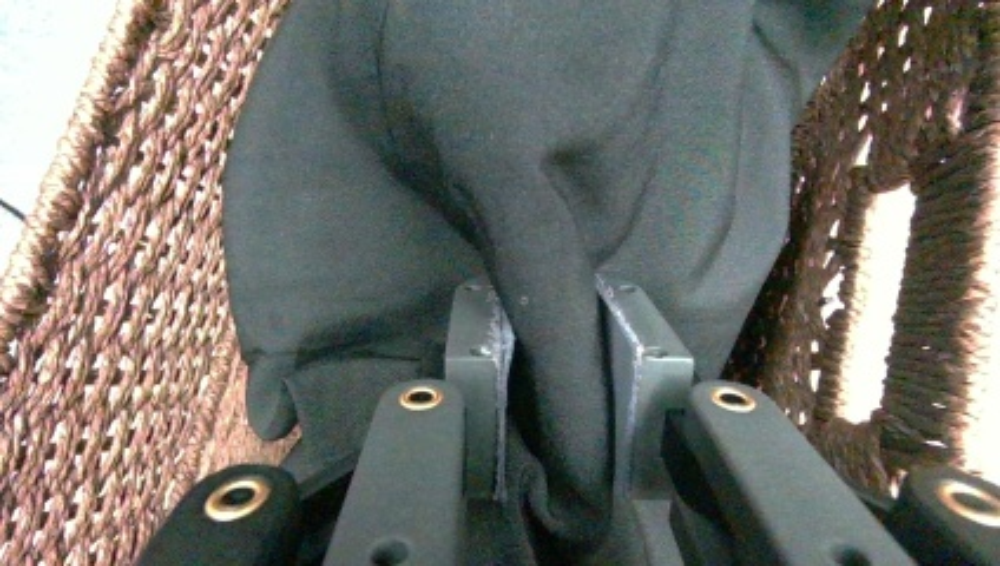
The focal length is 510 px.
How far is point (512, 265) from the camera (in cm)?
8.3
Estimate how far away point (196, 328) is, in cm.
23.3
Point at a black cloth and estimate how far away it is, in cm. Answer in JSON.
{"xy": [531, 142], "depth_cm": 7.8}
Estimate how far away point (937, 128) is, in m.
0.145
